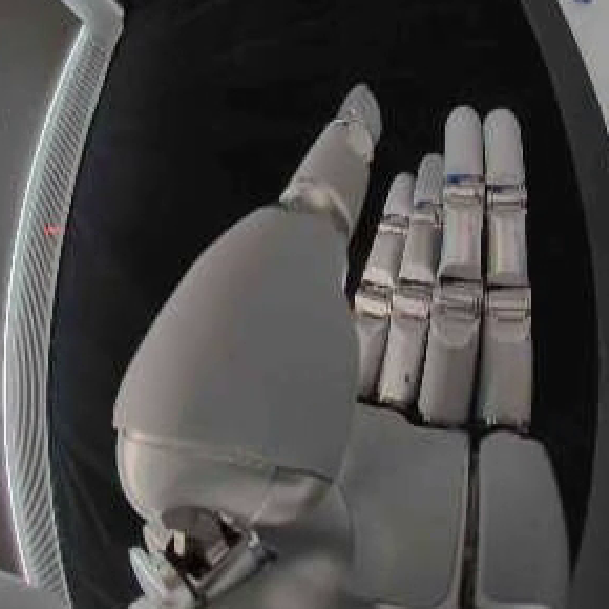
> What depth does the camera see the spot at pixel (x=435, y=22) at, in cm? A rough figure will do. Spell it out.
fifty-eight centimetres
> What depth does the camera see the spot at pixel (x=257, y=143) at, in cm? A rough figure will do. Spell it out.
seventy-four centimetres
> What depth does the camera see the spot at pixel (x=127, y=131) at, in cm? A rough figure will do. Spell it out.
one hundred centimetres
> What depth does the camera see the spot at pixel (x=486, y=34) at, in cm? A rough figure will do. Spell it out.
fifty-one centimetres
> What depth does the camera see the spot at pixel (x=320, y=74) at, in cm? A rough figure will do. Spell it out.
sixty-nine centimetres
